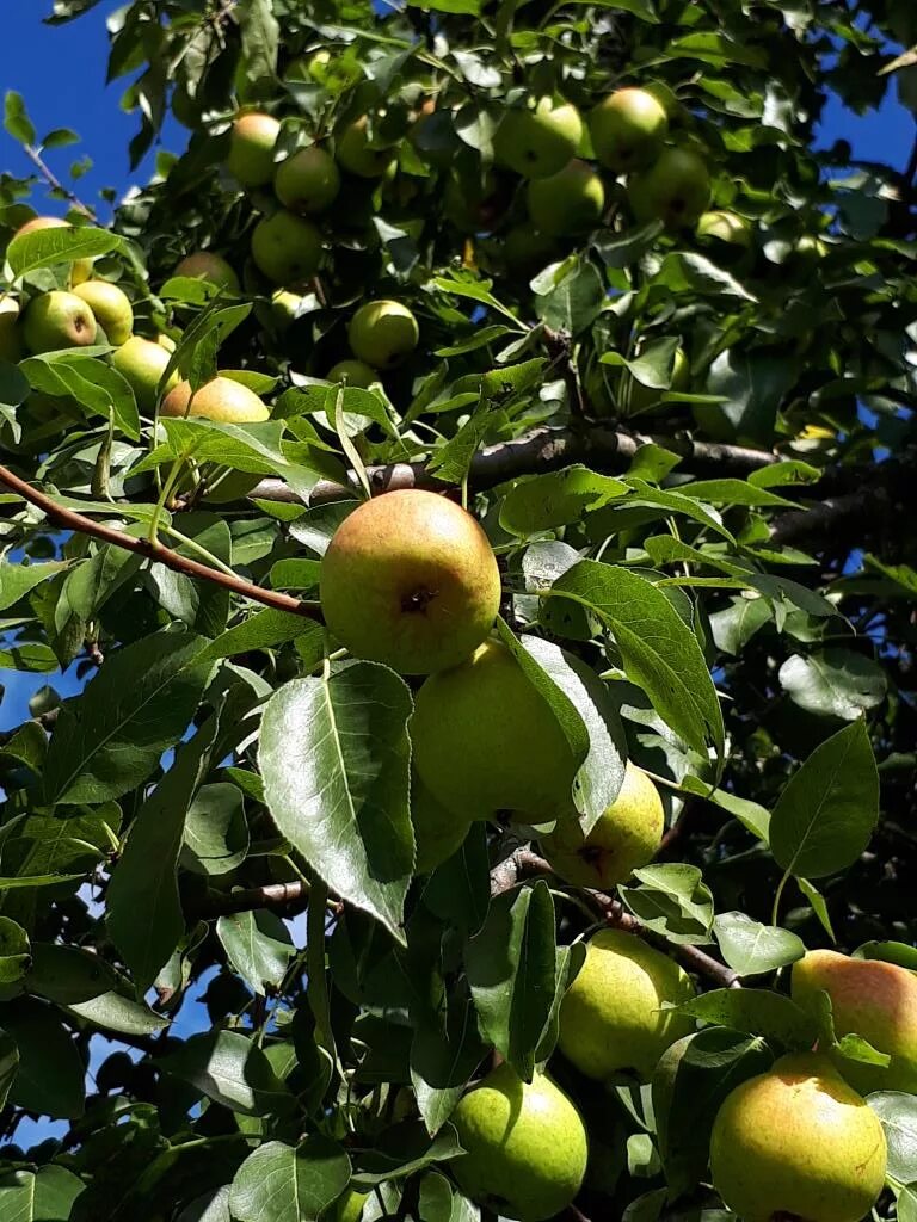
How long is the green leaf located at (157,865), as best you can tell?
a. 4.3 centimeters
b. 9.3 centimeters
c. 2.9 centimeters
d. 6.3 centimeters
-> b. 9.3 centimeters
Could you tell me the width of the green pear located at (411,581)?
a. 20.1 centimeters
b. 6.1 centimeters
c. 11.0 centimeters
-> b. 6.1 centimeters
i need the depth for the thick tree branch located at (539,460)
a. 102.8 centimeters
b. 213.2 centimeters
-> a. 102.8 centimeters
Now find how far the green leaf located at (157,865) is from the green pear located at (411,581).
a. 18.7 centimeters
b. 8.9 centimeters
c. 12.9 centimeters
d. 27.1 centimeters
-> c. 12.9 centimeters
